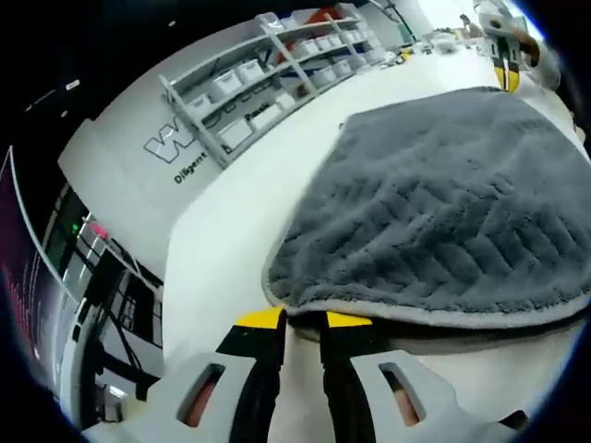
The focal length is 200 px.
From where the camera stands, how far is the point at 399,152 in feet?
0.562

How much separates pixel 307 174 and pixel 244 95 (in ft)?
9.114

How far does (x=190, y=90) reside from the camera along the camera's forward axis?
1.866 meters

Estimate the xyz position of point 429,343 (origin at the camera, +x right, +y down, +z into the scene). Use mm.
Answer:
(68, 64, 70)

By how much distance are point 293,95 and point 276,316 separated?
10.854 ft

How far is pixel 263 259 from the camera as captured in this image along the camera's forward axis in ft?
0.683

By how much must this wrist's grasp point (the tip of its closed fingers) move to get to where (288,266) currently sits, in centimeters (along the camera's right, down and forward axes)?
(-0.6, -1.5, 2.7)

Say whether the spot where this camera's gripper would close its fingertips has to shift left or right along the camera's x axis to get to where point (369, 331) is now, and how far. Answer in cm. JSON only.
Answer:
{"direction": "right", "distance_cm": 3.4}

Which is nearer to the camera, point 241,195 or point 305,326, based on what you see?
point 305,326

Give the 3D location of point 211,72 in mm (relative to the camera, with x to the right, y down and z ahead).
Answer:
(-1138, -1940, 1815)

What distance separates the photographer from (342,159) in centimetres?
22.7

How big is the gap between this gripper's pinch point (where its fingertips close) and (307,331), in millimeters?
27

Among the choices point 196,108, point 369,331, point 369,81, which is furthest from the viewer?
point 196,108

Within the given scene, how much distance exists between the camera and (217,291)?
217 millimetres

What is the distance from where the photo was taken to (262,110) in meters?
2.525

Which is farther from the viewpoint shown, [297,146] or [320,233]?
[297,146]

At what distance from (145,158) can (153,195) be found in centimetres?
49.5

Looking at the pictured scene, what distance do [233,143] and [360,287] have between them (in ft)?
7.753

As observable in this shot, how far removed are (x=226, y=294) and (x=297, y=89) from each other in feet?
11.015

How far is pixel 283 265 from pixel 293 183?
17.5 centimetres

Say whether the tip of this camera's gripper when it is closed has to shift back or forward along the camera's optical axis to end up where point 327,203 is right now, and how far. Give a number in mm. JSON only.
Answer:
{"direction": "forward", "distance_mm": 51}

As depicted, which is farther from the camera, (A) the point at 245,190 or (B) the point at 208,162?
(B) the point at 208,162

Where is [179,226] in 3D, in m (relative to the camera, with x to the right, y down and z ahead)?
(-0.505, 0.024, 0.718)

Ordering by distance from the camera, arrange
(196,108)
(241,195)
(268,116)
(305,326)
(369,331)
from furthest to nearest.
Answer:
(268,116) > (196,108) > (241,195) > (305,326) > (369,331)

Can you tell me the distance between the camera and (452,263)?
0.262ft

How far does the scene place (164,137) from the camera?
1901mm

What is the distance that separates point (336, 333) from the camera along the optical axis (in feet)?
0.243
